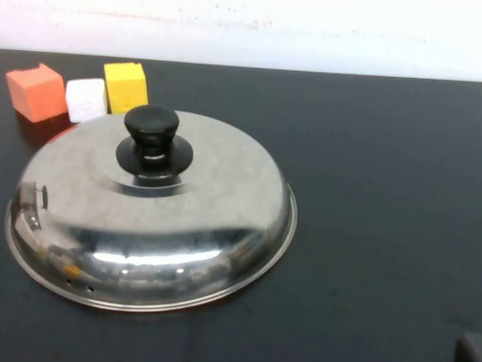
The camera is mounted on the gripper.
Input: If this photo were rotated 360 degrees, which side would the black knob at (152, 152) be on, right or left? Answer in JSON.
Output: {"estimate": "left"}
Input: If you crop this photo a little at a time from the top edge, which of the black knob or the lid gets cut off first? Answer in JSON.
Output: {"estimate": "the black knob"}
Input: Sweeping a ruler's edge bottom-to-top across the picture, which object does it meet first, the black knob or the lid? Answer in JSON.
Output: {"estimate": "the lid"}
